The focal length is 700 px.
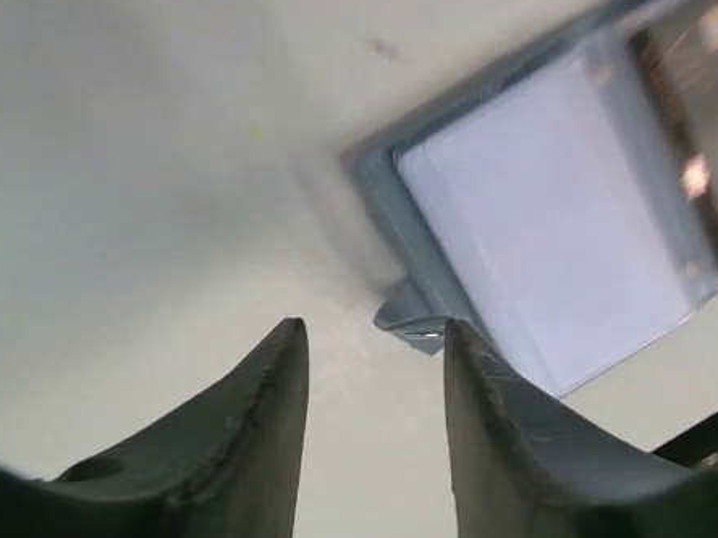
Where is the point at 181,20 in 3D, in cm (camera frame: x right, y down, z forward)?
(-4.7, -6.6, 18.4)

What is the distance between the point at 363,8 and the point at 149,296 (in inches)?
4.01

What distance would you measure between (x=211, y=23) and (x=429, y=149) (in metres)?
0.068

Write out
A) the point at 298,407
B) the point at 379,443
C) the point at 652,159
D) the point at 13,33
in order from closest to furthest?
the point at 298,407 → the point at 13,33 → the point at 652,159 → the point at 379,443

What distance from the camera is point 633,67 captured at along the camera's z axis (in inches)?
7.63

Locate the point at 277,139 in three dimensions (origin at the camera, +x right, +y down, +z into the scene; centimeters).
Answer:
(-2.3, -3.7, 19.6)

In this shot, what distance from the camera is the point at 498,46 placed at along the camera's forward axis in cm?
19.7

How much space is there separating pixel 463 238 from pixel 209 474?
0.142 meters

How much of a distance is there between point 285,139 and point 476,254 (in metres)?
0.065

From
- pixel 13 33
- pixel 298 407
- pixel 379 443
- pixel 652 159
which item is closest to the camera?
pixel 298 407

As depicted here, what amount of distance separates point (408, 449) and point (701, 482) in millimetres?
200

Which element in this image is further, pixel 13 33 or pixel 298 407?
pixel 13 33

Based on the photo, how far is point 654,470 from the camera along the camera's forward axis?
0.073 metres

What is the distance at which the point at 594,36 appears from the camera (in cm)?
19.3

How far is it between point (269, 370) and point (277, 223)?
9.8 cm

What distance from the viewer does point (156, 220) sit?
19.8 centimetres

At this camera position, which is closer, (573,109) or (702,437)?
(573,109)

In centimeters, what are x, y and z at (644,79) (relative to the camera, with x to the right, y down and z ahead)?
(8.2, -5.4, 19.5)

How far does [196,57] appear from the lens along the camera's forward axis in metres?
0.187

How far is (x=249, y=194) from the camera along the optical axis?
199mm

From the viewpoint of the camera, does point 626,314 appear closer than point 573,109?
No

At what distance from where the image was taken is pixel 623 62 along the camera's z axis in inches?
7.61

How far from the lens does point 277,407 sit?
0.105 m
